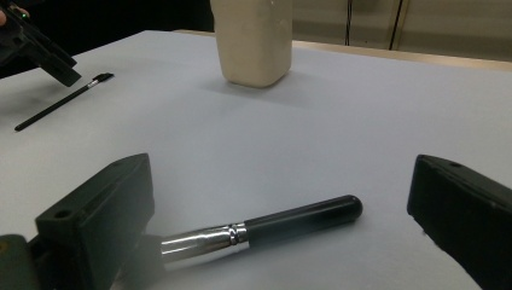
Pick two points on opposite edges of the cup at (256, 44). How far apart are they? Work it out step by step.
Actual size ≈ 9.6 cm
Endpoints: (217, 44), (291, 44)
Apparent size = 291 - 217 = 74 px
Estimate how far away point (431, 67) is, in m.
0.36
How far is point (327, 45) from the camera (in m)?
0.53
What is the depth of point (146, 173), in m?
0.08
